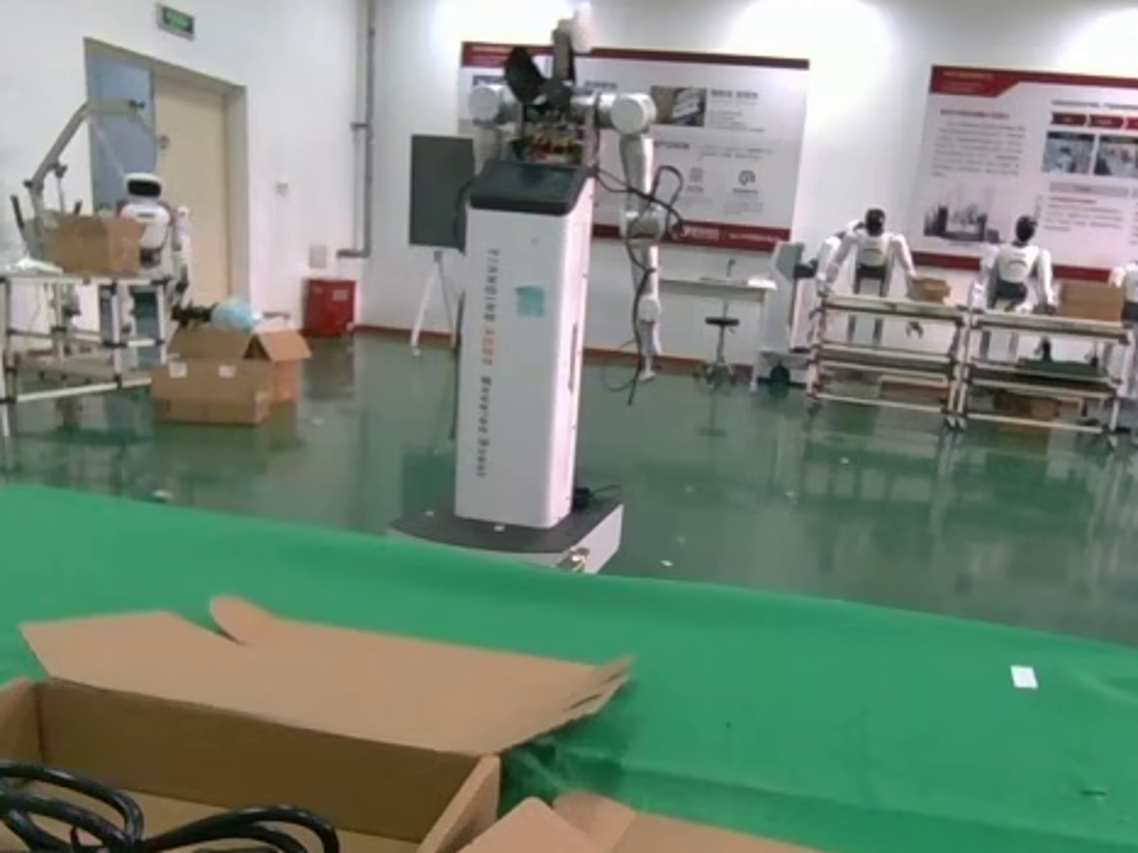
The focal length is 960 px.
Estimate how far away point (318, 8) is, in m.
6.53
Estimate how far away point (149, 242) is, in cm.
502.5
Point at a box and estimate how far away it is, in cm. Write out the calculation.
Position in the image: (86, 244)
Endpoints: (93, 215), (93, 276)
Size in the image = 276 - 215 = 61 px
Real size ≈ 30.1 cm
Distance = focal length × real size / size in the image = 960 × 30.1 / 61 = 473.7 cm
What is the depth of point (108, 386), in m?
5.13
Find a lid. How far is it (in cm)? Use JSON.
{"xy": [378, 686], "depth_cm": 57.8}
